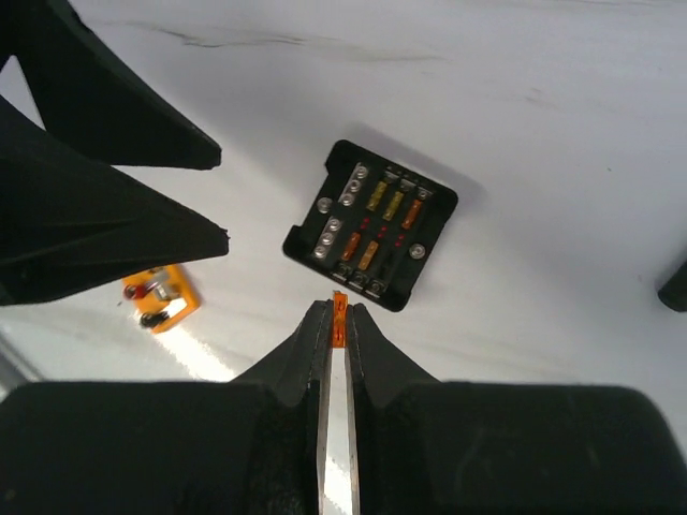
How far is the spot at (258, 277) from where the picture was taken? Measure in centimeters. 30.9
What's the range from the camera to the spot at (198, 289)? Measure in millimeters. 314
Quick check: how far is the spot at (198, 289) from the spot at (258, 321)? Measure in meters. 0.052
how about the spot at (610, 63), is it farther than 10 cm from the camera Yes.
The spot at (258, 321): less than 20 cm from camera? No.
